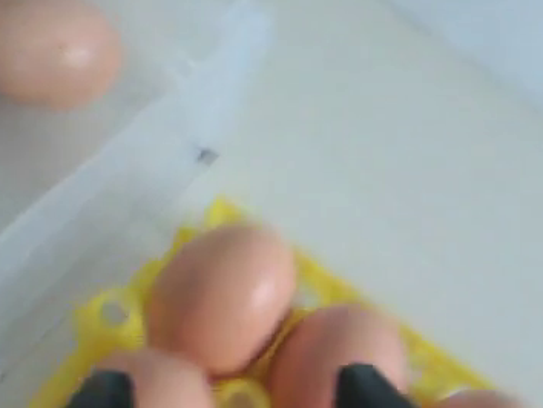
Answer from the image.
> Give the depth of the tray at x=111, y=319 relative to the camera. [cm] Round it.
Close to 23 centimetres.
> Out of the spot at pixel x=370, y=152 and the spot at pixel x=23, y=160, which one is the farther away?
Probably the spot at pixel x=370, y=152.
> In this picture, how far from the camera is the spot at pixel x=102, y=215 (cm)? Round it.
It's 29 centimetres away.
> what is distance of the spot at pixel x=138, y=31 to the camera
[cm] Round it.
That's 38 centimetres.
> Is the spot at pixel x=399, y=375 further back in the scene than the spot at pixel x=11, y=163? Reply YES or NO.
NO
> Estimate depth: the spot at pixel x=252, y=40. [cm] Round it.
31 centimetres or so.
